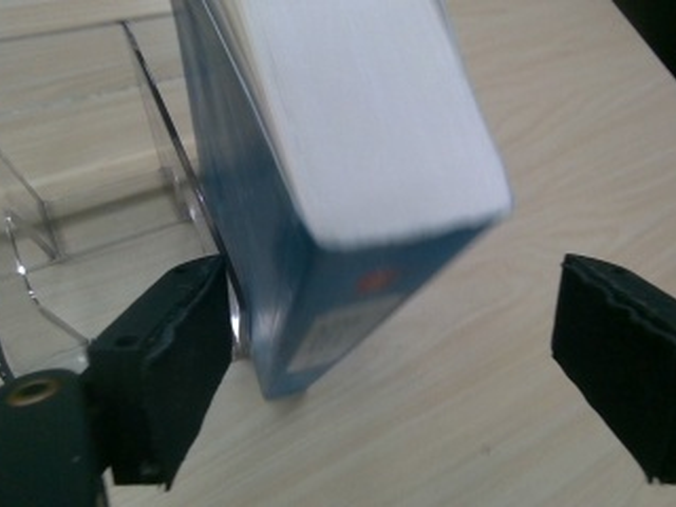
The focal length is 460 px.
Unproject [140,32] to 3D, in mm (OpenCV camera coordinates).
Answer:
(-92, -103, 214)

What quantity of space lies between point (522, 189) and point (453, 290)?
0.385 ft

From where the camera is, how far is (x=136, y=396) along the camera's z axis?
6.4 centimetres

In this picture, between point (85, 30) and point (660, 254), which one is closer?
point (85, 30)

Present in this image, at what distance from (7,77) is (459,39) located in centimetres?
36.7

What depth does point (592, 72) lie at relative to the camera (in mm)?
451

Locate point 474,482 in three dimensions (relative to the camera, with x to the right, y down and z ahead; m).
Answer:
(0.085, 0.143, 0.281)

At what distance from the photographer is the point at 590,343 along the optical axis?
0.085 metres

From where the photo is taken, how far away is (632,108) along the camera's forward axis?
0.444m

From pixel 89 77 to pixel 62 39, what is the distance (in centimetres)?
2.7

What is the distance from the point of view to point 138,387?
0.209ft

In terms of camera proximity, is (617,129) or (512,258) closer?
(512,258)

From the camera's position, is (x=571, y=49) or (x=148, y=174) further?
(x=571, y=49)

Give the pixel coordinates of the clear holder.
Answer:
(30, 212)

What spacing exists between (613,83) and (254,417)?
0.459 m

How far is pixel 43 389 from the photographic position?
63 mm

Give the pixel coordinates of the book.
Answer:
[366,117]

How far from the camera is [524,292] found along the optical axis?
0.340 metres

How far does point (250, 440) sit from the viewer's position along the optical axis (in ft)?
0.875
